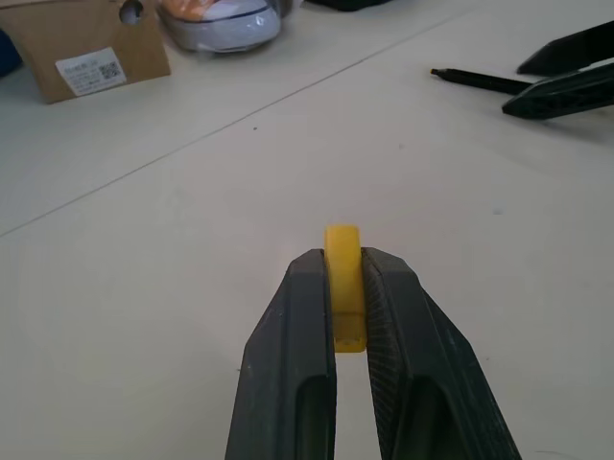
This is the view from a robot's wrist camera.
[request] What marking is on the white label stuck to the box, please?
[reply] A square black-and-white code with printed text
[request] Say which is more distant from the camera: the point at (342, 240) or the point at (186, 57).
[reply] Farther: the point at (186, 57)
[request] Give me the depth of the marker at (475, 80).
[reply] I'd estimate 304mm.
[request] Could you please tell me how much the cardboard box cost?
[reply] I'm sorry, but the price of the cardboard box can't be told from this photo.
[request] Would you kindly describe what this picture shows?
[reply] Dark gripper fingers hold a small yellow object above a pale surface, with a labelled brown cardboard box, a plastic-wrapped item, a dark pen-like object and another set of dark pointed tips around the edges.
